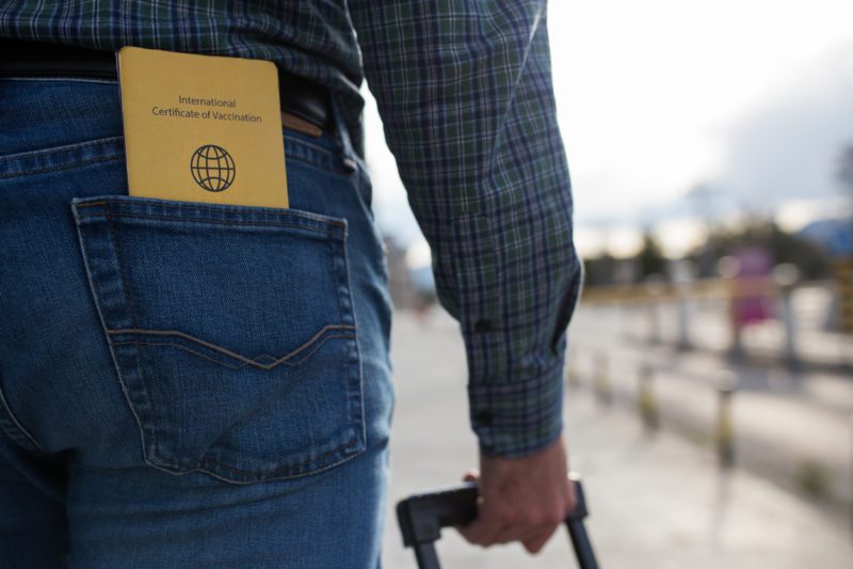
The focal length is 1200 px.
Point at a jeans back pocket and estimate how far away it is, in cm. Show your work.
Pixel: (228, 332)
Edges: (117, 195), (333, 464)
Apparent span = sqrt((333 - 117)**2 + (464 - 195)**2) = 345 px
Physical span ~ 19.3 cm
Depth = focal length * physical span / apparent span = 1200 * 19.3 / 345 = 67.1 cm
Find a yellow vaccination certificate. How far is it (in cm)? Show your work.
Pixel: (202, 128)
Edges: (118, 70), (285, 186)
Apparent span = sqrt((285 - 118)**2 + (186 - 70)**2) = 203 px
Physical span ~ 11.6 cm
Depth = focal length * physical span / apparent span = 1200 * 11.6 / 203 = 68.6 cm
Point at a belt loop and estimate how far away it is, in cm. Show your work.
Pixel: (343, 137)
Edges: (333, 93), (353, 171)
Apparent span = sqrt((353 - 333)**2 + (171 - 93)**2) = 81 px
Physical span ~ 5.0 cm
Depth = focal length * physical span / apparent span = 1200 * 5.0 / 81 = 74.1 cm
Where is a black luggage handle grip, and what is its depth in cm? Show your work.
Pixel: (463, 511)
Edges: (397, 518), (584, 528)
Apparent span = sqrt((584 - 397)**2 + (528 - 518)**2) = 187 px
Physical span ~ 13.3 cm
Depth = focal length * physical span / apparent span = 1200 * 13.3 / 187 = 85.3 cm
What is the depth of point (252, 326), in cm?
67.5
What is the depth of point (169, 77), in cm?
68.2
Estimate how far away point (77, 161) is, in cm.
65.7
